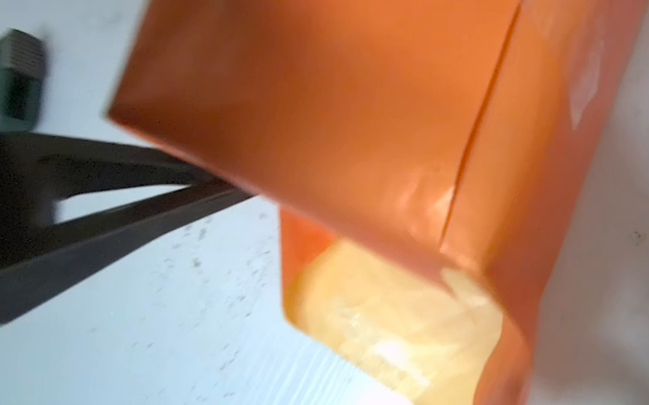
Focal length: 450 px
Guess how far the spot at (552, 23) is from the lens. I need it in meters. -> Looks like 0.079 meters.
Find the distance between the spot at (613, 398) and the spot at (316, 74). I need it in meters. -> 0.124 meters or so.
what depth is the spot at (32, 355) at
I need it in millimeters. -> 312 millimeters, roughly.
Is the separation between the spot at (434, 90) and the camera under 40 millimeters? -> No
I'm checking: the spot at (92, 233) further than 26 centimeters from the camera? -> No
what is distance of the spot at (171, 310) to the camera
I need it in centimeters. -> 24.9 centimeters from the camera.
